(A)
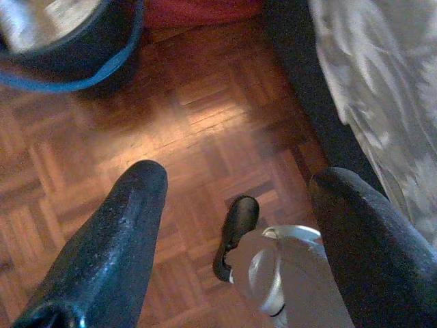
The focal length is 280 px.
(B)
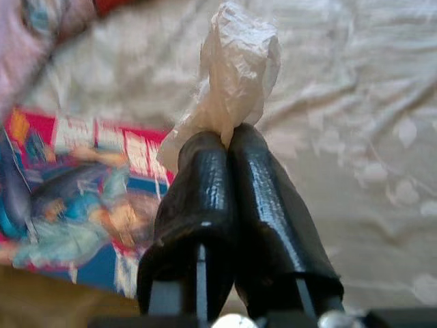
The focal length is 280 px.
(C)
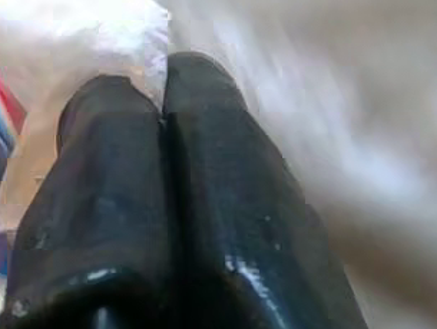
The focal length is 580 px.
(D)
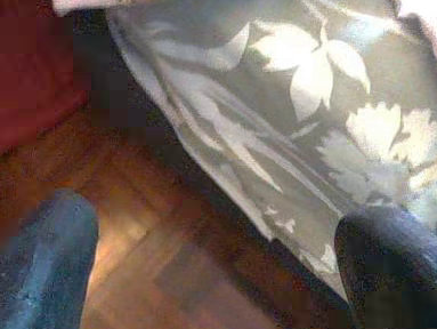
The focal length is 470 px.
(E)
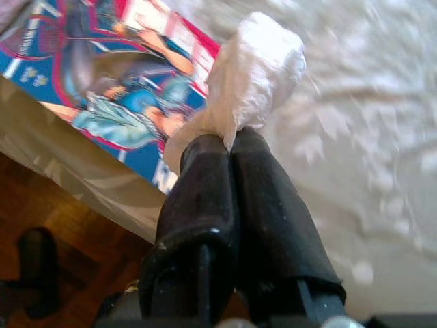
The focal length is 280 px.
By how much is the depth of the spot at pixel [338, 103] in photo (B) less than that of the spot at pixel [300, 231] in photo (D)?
17.6 centimeters
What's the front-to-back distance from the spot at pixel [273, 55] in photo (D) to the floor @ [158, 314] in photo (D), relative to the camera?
about 30.9 centimeters
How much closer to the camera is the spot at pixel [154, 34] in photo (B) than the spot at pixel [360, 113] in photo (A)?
10.0 centimeters
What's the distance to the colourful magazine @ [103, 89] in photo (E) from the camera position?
about 24.7 centimeters
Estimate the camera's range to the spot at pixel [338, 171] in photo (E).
about 29.8 centimeters
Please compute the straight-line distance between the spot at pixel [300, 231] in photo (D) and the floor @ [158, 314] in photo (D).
about 28.1 centimeters
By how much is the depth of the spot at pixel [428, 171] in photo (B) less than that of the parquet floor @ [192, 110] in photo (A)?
41.9 centimeters
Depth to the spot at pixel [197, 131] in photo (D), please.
about 49.2 centimeters
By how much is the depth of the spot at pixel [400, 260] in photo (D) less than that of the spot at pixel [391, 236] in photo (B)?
14.4 centimeters
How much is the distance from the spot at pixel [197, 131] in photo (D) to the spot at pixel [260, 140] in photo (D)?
about 9.6 centimeters
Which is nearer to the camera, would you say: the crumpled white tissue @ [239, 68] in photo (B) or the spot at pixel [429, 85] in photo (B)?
the crumpled white tissue @ [239, 68] in photo (B)
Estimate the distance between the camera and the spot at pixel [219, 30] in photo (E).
about 27.4 centimeters
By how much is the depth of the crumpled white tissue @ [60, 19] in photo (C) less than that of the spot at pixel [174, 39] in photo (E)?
15.3 centimeters
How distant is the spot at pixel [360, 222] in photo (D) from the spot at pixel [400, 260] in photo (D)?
about 1.6 centimeters
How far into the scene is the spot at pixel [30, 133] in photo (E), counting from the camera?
about 27.9 centimeters
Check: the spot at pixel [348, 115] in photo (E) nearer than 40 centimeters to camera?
yes
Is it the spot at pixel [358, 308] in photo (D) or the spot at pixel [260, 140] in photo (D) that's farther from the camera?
the spot at pixel [260, 140] in photo (D)
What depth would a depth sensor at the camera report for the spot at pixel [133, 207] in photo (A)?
about 6.9 centimeters
